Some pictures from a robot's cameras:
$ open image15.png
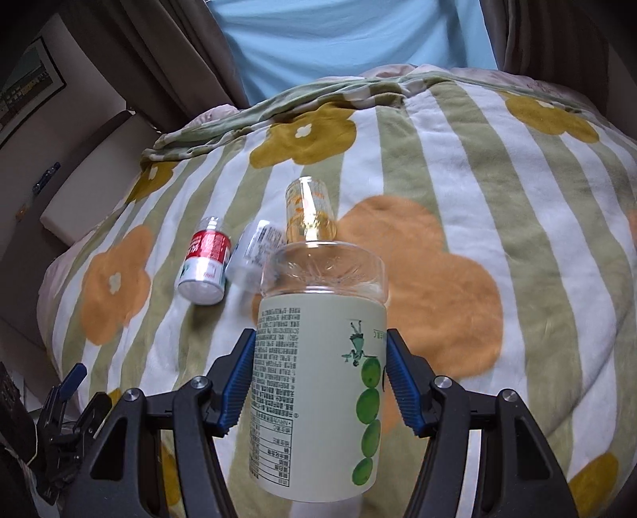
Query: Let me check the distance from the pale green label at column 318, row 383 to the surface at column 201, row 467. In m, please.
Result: about 0.051 metres
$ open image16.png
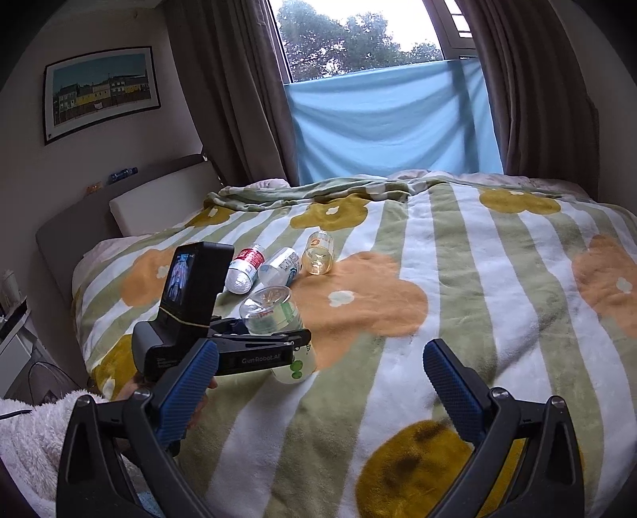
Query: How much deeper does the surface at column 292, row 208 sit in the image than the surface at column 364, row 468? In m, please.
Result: about 0.674 metres
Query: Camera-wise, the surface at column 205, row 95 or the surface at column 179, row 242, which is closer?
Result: the surface at column 179, row 242
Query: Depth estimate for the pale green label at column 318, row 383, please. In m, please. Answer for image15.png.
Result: about 0.082 metres
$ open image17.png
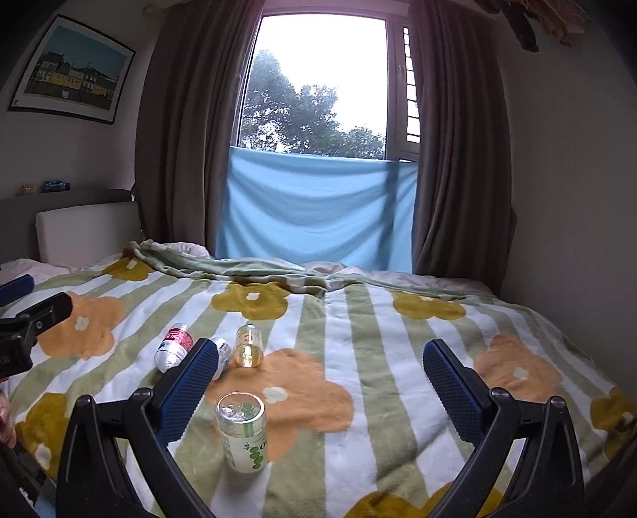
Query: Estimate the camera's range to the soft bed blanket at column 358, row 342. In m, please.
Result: about 0.571 metres
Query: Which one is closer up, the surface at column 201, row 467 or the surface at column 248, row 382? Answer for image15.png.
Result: the surface at column 201, row 467
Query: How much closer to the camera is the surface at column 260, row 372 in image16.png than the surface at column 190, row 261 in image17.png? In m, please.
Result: 0.574 metres
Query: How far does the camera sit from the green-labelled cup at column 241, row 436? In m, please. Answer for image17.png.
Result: about 0.220 metres
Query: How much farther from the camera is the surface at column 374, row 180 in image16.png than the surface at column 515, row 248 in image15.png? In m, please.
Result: 0.566 metres
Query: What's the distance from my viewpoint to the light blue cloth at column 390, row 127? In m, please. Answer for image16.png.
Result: about 1.022 metres
